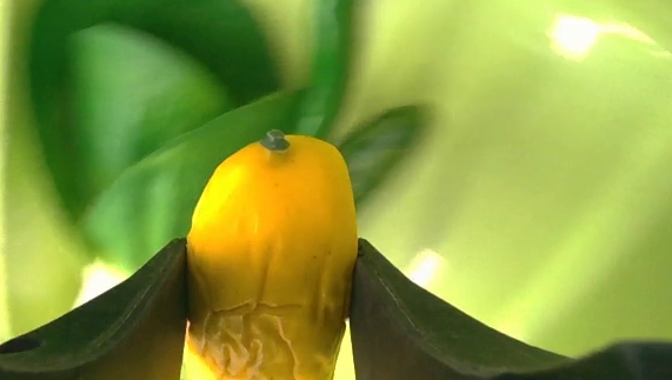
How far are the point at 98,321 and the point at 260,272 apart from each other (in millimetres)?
43

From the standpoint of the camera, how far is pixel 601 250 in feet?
0.74

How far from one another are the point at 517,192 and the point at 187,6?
0.16m

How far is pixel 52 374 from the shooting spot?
51 mm

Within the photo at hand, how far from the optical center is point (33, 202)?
228 millimetres

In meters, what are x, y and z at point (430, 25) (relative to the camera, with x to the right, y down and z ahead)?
(0.036, -0.064, 0.204)

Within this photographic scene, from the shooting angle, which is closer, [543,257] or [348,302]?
[348,302]

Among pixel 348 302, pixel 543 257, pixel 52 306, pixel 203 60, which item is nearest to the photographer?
pixel 348 302

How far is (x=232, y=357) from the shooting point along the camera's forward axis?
0.402 ft

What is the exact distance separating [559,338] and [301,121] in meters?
0.16

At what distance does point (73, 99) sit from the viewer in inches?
7.50

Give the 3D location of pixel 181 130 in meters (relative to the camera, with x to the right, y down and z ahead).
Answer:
(-0.058, -0.022, 0.185)

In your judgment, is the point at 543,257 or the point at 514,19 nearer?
the point at 514,19

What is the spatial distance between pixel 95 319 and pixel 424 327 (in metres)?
0.05

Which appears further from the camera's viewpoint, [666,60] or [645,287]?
[645,287]

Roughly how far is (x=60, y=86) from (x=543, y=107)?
0.19m

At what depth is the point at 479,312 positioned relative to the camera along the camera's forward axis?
266 mm

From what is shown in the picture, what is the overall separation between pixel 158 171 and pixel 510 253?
0.532 ft

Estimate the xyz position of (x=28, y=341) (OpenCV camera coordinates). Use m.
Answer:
(-0.045, 0.022, 0.070)

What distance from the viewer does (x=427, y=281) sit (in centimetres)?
26.7

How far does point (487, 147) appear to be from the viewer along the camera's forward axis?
8.79 inches

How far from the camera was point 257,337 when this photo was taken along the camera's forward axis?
0.12 meters

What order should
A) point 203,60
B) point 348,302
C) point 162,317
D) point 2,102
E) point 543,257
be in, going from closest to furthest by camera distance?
point 162,317, point 348,302, point 2,102, point 203,60, point 543,257
